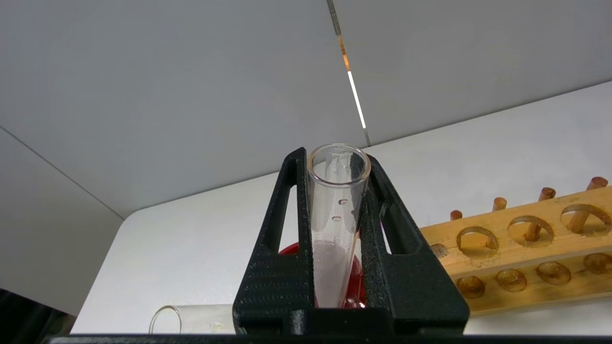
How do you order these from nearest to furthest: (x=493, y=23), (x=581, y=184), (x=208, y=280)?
1. (x=581, y=184)
2. (x=493, y=23)
3. (x=208, y=280)

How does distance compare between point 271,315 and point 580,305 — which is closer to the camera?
point 271,315

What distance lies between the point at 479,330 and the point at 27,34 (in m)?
0.478

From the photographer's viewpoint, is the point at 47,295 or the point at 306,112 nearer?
the point at 306,112

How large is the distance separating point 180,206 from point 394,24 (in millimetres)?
371

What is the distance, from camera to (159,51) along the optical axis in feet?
1.025

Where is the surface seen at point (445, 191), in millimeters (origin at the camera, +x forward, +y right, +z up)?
(317, 147, -22)

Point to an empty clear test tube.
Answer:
[337,210]

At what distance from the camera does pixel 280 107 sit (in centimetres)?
36.0

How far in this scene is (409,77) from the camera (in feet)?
1.095

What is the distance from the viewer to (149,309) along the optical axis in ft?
1.153

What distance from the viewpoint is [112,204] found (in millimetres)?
489

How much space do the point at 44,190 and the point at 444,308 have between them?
1.900 feet

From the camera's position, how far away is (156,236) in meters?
0.432

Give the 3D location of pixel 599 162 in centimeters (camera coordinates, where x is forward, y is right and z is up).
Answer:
(28.1, 27.2, 0.7)

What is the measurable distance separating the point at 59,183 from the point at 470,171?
1.812 ft

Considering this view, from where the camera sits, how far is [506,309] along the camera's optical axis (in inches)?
8.80

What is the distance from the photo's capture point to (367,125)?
380 millimetres
